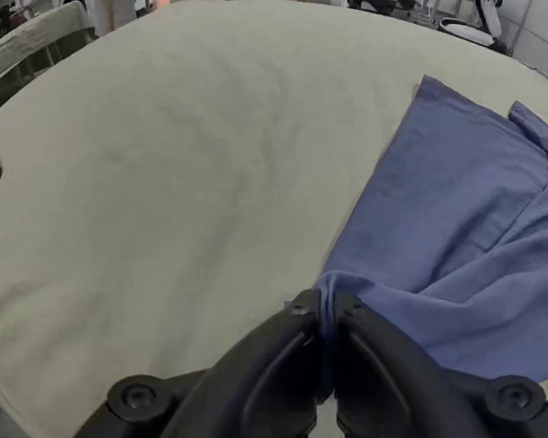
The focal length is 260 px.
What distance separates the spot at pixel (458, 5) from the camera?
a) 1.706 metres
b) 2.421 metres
b
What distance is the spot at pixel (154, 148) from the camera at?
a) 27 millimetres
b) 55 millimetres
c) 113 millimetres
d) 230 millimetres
d
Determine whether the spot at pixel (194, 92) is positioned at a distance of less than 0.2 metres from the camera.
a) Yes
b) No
b
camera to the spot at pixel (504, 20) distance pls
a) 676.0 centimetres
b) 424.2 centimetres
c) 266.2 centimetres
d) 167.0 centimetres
d
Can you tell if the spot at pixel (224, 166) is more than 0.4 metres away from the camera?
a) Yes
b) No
b
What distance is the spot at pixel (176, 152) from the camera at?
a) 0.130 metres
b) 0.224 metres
b
